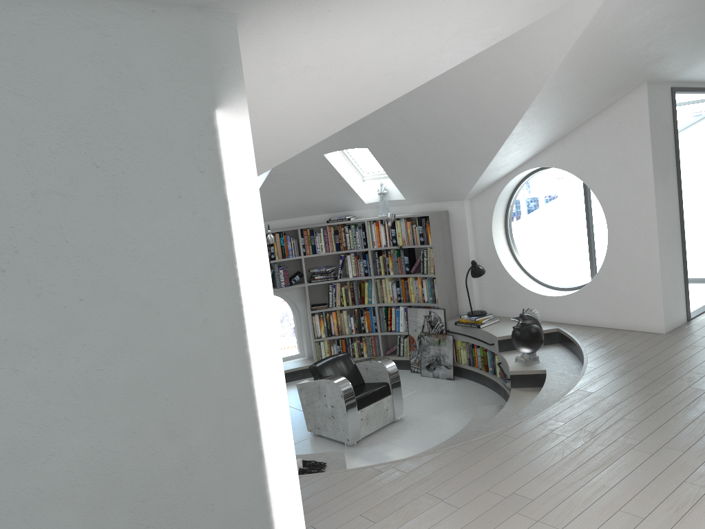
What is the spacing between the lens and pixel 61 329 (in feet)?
7.09

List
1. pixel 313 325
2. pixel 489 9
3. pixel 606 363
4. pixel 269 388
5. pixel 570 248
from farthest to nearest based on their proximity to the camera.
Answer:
pixel 570 248 > pixel 313 325 > pixel 606 363 > pixel 489 9 > pixel 269 388

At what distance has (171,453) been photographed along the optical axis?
7.93 feet

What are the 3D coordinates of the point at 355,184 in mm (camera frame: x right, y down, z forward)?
(41, -811, 7998)

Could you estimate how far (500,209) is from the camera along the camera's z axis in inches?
294

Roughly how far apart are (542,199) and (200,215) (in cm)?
3601

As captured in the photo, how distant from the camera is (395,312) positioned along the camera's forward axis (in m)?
8.12

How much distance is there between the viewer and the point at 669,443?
3788mm

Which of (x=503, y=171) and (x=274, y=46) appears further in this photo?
(x=503, y=171)

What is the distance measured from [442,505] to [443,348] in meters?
4.24

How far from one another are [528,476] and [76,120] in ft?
10.1

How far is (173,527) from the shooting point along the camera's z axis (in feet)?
7.95

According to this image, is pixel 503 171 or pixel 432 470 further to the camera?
pixel 503 171

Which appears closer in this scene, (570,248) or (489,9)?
(489,9)

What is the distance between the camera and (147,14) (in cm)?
236

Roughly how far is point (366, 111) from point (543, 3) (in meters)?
1.25

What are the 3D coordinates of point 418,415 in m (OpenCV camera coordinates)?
(0.71, 1.81, 6.54)

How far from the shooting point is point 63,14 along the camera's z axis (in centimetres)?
217

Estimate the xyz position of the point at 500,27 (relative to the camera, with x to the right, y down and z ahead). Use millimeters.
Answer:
(880, -1304, 3637)

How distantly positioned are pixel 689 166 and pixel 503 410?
25862mm

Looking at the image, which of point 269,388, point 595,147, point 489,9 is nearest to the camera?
point 269,388

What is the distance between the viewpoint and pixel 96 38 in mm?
2238

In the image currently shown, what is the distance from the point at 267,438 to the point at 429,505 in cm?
124
